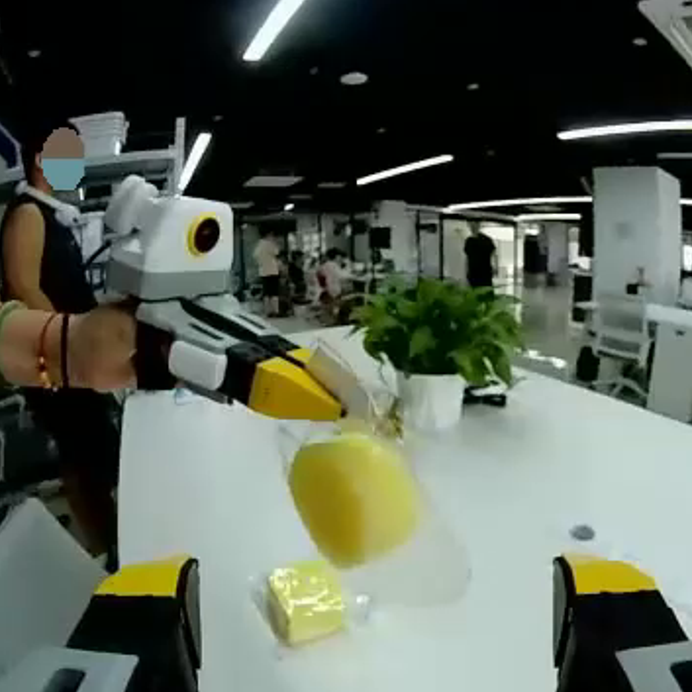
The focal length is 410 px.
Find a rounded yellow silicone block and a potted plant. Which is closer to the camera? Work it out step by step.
Rounded yellow silicone block: pixel (353, 485), depth: about 20.6 cm
Potted plant: pixel (447, 338), depth: about 80.2 cm
Compare the depths: 20.6 < 80.2
Closer to the camera: rounded yellow silicone block
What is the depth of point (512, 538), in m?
0.531
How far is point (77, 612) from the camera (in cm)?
31.7
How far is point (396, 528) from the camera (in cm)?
20.4
